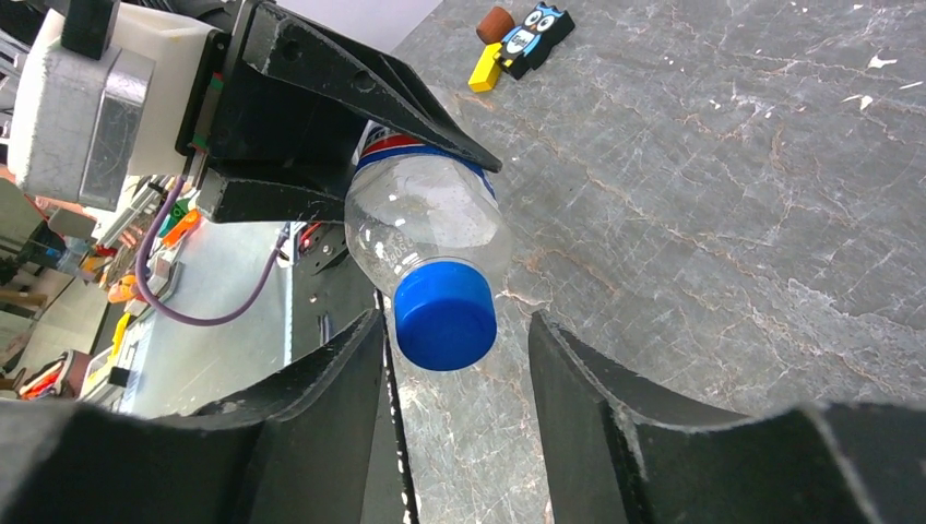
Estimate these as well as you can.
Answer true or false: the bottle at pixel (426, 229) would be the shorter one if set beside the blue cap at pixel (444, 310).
False.

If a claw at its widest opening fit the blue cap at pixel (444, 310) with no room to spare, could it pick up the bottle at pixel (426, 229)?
No.

